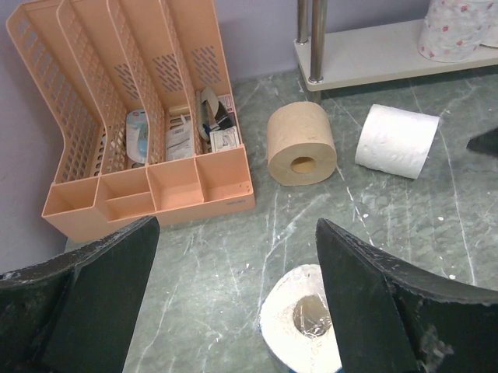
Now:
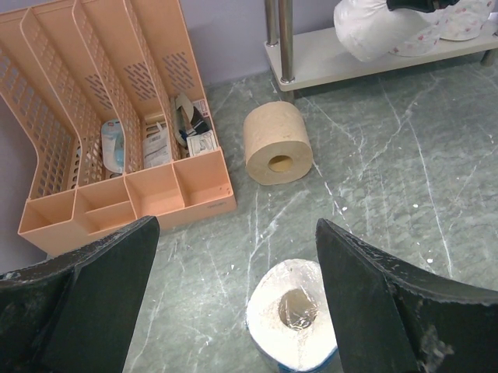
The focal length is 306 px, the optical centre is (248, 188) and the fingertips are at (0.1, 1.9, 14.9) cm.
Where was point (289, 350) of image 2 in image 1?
[302, 357]
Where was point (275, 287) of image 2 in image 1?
[290, 292]
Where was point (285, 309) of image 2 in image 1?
[299, 315]
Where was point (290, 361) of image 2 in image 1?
[302, 369]
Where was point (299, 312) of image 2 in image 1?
[313, 319]
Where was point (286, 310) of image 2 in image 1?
[301, 316]
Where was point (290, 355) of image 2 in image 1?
[302, 362]
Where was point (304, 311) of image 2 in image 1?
[319, 319]
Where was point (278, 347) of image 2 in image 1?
[290, 353]
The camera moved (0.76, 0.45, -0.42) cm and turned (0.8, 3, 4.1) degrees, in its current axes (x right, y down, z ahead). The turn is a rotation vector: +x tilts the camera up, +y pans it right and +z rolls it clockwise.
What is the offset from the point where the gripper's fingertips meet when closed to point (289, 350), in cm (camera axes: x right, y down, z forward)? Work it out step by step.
Match in image 1: (302, 357)
Lens distortion: small
Corrected for the turn = (302, 357) rotated by (-0.8, -3, -4.1) degrees = (298, 357)
Disparity in x = 298 - 289 = 9 px, too small to triangulate
Depth ≈ 28.9 cm
Right of the camera ≈ 4.0 cm
Down from the camera ≈ 15.4 cm
From the fingertips = (right, down, depth) - fingertips = (4.0, 15.4, 28.9) - (0.1, 1.9, 14.9) = (3.9, 13.5, 14.0) cm
If I closed now, would that point be between the fingertips? no
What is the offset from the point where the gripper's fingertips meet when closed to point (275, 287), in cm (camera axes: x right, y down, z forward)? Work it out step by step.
Match in image 1: (290, 292)
Lens distortion: small
Corrected for the turn = (290, 292) rotated by (-0.8, -3, -4.1) degrees = (281, 293)
Disparity in x = 281 - 275 = 6 px, too small to triangulate
Depth ≈ 32.7 cm
Right of the camera = (x - centre x) · depth / focal length = (275 - 248) · 32.7 / 306 = 2.9 cm
Down from the camera = (y - centre y) · depth / focal length = (287 - 188) · 32.7 / 306 = 10.6 cm
From the fingertips = (right, down, depth) - fingertips = (2.9, 10.6, 32.7) - (0.1, 1.9, 14.9) = (2.8, 8.7, 17.8) cm
If I closed now, would that point be between the fingertips? no
